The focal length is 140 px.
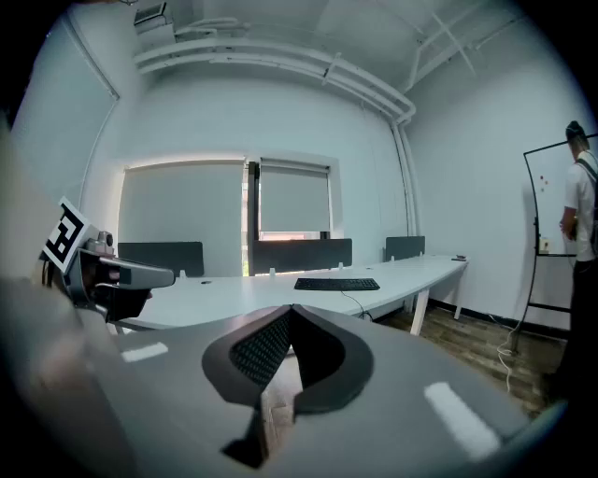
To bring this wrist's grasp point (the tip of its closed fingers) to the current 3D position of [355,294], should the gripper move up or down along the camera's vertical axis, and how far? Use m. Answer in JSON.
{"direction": "down", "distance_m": 0.225}

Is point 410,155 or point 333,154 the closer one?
point 333,154

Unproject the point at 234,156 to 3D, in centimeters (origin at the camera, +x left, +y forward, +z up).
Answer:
(54.6, 107.2, 69.2)

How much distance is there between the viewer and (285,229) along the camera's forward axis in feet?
4.154

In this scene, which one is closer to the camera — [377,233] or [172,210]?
[172,210]

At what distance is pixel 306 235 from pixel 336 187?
1.843 feet

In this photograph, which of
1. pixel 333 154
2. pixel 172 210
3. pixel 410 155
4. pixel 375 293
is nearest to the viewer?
pixel 375 293

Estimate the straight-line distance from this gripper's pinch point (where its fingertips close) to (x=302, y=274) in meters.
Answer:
0.921

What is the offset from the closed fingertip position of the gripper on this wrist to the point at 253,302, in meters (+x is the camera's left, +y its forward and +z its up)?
(0.182, 0.452, -0.232)

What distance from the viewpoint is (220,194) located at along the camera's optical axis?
1.046 m

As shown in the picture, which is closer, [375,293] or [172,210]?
[375,293]

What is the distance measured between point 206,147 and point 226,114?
1.273 ft

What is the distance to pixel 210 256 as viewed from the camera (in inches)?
39.79

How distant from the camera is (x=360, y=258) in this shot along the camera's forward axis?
1.269 meters

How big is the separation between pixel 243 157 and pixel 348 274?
50.77 inches

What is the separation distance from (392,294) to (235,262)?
107.3 centimetres

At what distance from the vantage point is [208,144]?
0.916 meters

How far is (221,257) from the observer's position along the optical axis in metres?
1.038

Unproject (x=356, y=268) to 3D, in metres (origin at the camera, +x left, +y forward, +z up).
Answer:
(-0.492, 1.117, -0.274)

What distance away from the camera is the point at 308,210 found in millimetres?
1336

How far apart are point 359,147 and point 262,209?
1.241m

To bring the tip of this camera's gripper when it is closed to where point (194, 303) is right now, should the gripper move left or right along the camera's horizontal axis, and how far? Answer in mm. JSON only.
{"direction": "left", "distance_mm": 431}

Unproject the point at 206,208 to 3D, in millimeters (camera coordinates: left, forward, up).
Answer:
(731, 1011, 219)

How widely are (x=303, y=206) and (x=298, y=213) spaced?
8.1 cm

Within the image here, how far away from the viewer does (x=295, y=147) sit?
111.2cm

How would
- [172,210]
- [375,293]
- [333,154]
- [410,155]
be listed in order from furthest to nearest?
[410,155], [333,154], [172,210], [375,293]

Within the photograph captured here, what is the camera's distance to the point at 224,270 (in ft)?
3.411
